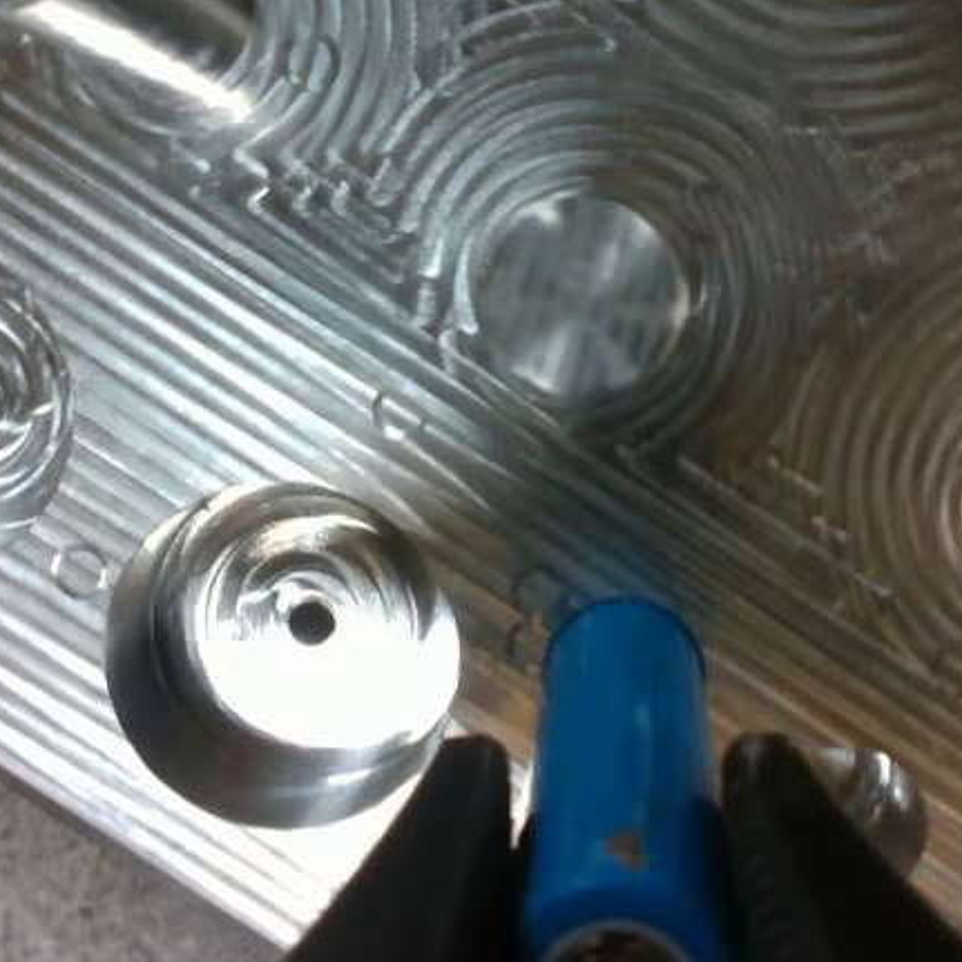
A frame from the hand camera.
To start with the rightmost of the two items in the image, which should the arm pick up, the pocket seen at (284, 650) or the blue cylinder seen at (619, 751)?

the blue cylinder

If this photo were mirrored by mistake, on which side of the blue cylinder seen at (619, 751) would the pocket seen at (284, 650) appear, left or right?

right

